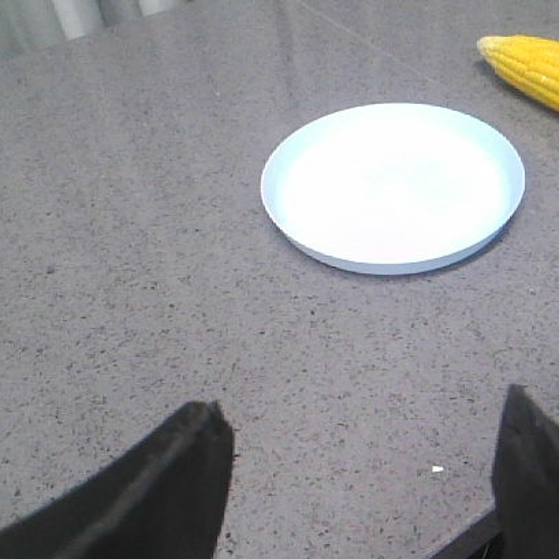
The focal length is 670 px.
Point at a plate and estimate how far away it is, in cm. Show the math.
Location: (394, 187)
Opposite edges: (261, 189), (522, 189)
Size in pixels = 522 - 261 = 261 px
Actual size: about 17.8 cm
Distance from the camera = focal length * actual size / size in pixels = 670 * 17.8 / 261 = 45.7 cm
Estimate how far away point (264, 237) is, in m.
0.459
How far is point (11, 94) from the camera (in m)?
0.615
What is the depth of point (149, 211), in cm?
48.6
